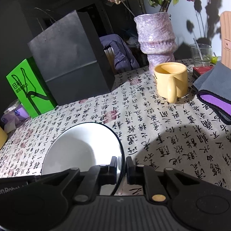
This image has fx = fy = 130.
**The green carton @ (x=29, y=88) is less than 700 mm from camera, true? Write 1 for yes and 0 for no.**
1

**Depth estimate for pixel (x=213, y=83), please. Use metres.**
Around 0.246 m

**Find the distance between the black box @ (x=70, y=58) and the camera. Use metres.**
Around 0.424 m

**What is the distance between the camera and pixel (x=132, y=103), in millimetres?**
Around 384 mm

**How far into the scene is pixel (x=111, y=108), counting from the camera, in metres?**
Around 0.406 m

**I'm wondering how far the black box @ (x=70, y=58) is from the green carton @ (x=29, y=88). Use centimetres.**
Around 26.0 cm

